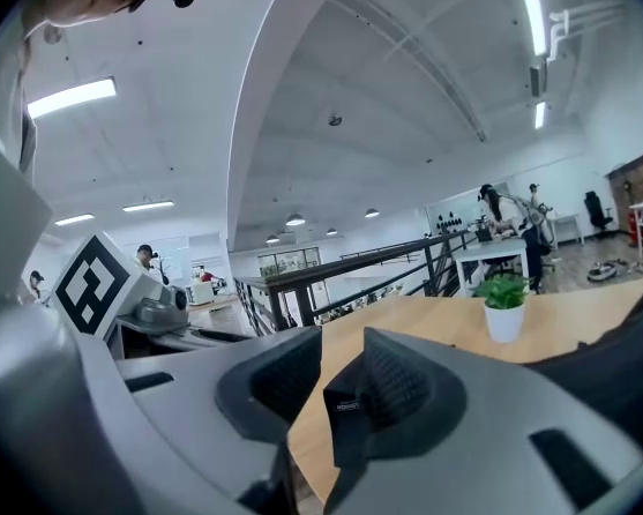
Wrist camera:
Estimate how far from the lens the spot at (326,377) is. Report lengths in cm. 41.0
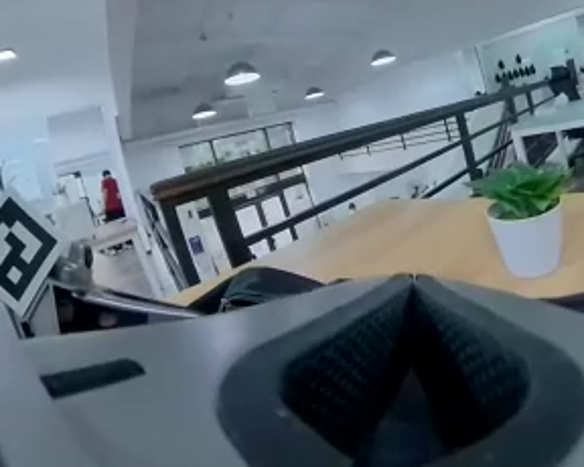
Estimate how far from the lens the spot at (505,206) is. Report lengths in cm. 35.6
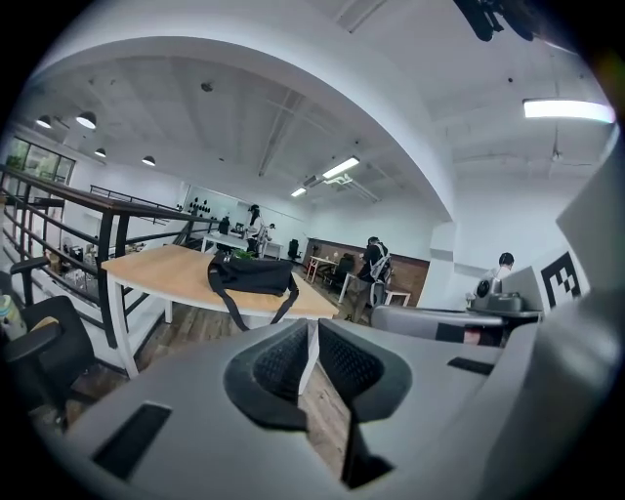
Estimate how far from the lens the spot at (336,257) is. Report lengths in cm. 479.4
